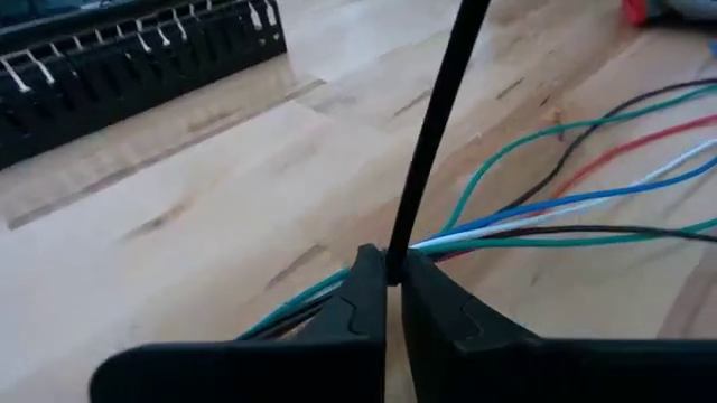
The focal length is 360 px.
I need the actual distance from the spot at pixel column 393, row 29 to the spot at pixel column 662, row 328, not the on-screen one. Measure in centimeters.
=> Around 29.5 cm
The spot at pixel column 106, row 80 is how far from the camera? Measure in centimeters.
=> Around 23.5 cm
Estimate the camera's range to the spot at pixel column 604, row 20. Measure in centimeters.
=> Around 28.8 cm
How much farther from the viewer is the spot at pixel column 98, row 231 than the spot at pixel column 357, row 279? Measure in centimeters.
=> Around 8.6 cm
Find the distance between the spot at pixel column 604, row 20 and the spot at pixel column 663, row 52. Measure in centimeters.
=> Around 6.6 cm
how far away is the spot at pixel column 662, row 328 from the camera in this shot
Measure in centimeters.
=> Around 11.0 cm
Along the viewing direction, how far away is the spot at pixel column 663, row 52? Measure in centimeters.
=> Around 24.1 cm
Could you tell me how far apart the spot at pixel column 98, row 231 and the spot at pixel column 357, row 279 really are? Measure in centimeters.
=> Around 15.1 cm
